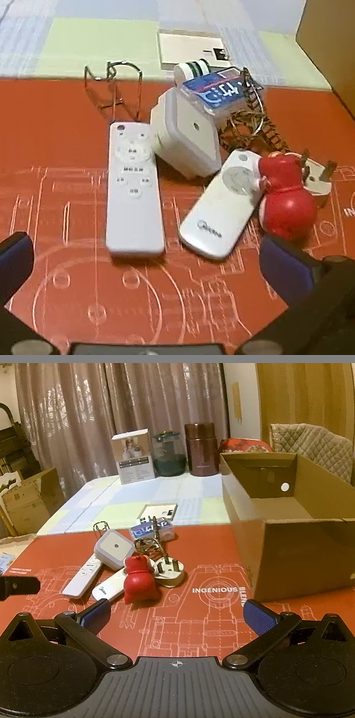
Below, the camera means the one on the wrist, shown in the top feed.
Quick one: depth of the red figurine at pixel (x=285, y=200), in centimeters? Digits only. 27.2
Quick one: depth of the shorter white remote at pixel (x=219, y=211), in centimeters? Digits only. 29.3
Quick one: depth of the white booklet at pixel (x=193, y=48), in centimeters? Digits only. 48.5
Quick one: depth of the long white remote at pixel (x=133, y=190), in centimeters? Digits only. 29.3
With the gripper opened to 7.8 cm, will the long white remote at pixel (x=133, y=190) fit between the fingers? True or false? True.
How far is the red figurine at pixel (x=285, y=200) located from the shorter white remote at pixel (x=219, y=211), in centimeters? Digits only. 5.1
